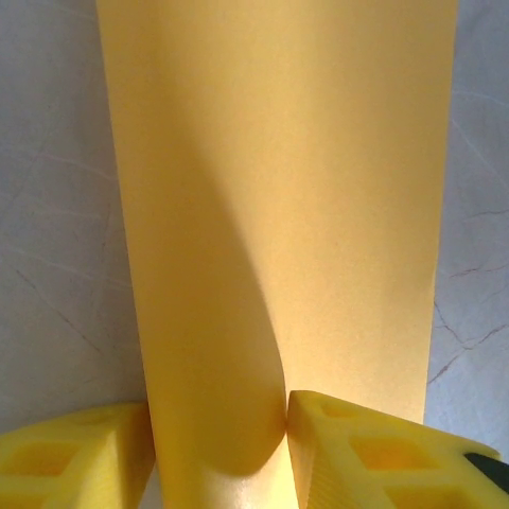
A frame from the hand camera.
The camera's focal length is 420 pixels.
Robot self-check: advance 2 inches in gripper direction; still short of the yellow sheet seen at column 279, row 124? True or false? False.
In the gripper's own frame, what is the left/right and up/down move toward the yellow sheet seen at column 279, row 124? Right 1.4 centimeters, up 5.9 centimeters.
